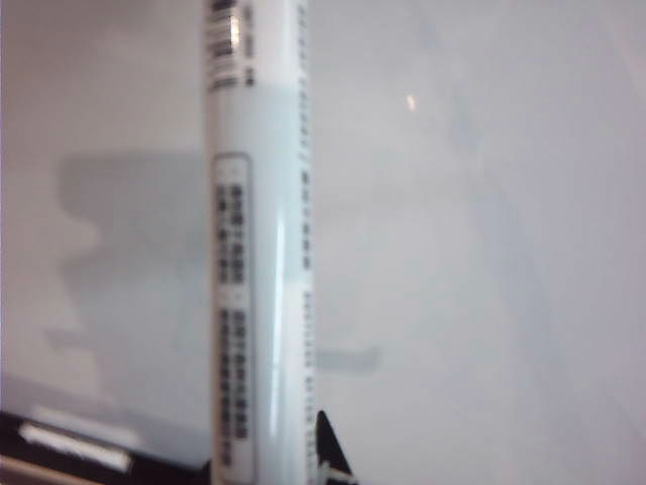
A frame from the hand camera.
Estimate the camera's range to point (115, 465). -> Approximately 46.1cm
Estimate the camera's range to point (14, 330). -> Approximately 44.1cm
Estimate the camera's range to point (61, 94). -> Approximately 42.2cm
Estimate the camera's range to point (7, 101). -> Approximately 41.6cm
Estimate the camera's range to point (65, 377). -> Approximately 44.5cm
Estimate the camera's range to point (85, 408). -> Approximately 45.0cm
